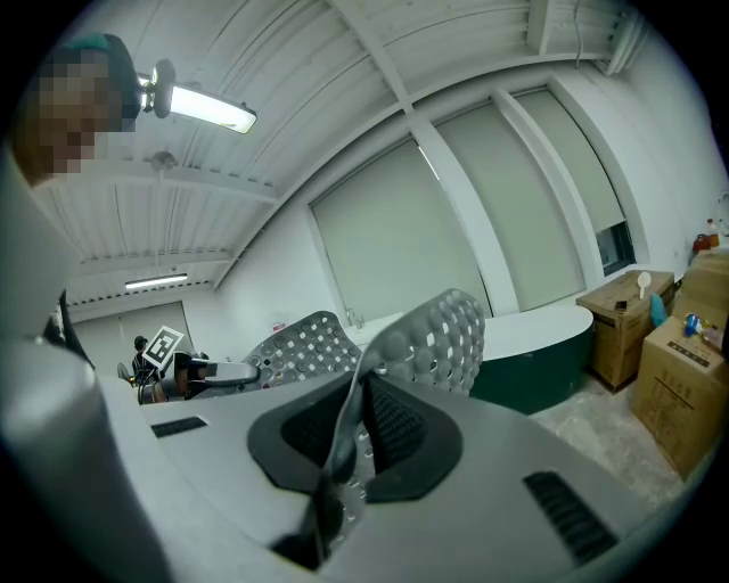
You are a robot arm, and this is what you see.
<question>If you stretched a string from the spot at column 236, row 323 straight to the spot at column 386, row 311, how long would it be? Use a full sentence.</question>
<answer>The spot at column 236, row 323 and the spot at column 386, row 311 sit about 12.4 feet from each other.</answer>
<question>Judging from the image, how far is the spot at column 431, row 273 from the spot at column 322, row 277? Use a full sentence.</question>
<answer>The distance of the spot at column 431, row 273 from the spot at column 322, row 277 is about 4.0 feet.</answer>
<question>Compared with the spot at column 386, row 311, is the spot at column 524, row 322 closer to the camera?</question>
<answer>Yep.</answer>
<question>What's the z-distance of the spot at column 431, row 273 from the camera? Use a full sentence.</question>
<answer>The camera is separated from the spot at column 431, row 273 by 5.2 feet.</answer>
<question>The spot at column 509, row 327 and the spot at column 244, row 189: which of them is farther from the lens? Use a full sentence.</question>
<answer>Between the spot at column 509, row 327 and the spot at column 244, row 189, the more distant from the lens is the spot at column 244, row 189.</answer>
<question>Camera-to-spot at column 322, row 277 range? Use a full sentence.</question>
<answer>Measured from the camera, the spot at column 322, row 277 is 6.6 feet away.</answer>
